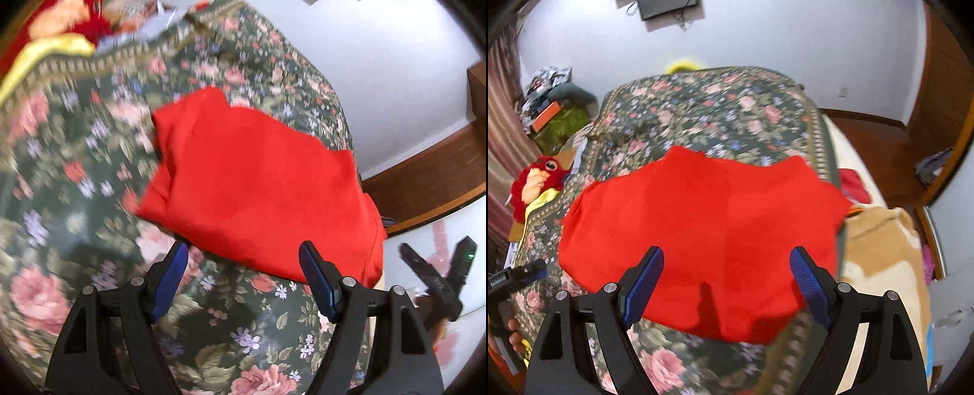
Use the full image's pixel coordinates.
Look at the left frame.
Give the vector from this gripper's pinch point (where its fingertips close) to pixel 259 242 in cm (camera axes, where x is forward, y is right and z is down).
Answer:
(2.9, 1.4, 0.5)

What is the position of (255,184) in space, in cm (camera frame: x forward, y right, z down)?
(17.8, 1.2, -1.2)

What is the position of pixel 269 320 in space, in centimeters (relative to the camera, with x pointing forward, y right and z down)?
(14.6, 2.5, 11.5)

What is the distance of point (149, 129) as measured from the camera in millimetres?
192

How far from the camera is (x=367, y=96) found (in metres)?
1.139

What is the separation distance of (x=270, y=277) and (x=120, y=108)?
0.870 ft

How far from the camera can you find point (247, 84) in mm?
391

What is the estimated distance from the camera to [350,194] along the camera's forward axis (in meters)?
0.258

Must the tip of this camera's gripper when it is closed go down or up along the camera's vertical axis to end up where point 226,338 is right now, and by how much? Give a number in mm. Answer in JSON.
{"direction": "down", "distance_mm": 92}

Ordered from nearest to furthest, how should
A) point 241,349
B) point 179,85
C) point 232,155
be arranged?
point 241,349 < point 232,155 < point 179,85

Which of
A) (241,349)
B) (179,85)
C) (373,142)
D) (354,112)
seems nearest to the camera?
(241,349)

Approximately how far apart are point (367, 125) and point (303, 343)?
6.140 feet

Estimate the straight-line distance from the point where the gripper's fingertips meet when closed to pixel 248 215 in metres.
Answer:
0.037

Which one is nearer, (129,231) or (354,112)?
(129,231)

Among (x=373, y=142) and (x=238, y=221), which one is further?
(x=373, y=142)

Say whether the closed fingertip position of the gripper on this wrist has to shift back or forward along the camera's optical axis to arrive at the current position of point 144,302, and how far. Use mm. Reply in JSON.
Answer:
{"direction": "back", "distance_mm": 69}

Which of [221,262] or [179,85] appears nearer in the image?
[221,262]

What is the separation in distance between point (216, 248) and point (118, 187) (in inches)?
4.00

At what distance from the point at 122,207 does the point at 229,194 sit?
97mm

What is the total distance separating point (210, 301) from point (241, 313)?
0.031 m

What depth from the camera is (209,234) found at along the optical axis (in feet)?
0.484

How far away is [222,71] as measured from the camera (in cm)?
35.3

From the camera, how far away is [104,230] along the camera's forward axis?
115mm

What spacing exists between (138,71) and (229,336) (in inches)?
14.74

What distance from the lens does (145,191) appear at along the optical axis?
159mm

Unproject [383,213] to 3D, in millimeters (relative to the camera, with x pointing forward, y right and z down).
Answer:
(1576, 1494, 176)

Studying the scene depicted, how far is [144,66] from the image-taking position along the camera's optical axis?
0.230 metres
